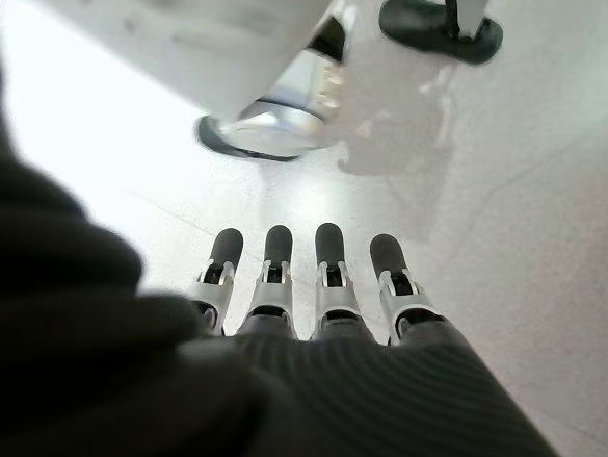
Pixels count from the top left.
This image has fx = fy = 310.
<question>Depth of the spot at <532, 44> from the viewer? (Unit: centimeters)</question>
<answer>49.0cm</answer>
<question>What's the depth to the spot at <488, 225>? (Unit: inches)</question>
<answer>20.9in</answer>
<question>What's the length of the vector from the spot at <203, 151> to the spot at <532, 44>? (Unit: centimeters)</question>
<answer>55.3cm</answer>
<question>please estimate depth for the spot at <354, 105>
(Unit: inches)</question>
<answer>21.1in</answer>
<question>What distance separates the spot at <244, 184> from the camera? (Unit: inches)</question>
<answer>22.9in</answer>
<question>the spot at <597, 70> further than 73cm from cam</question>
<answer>nope</answer>
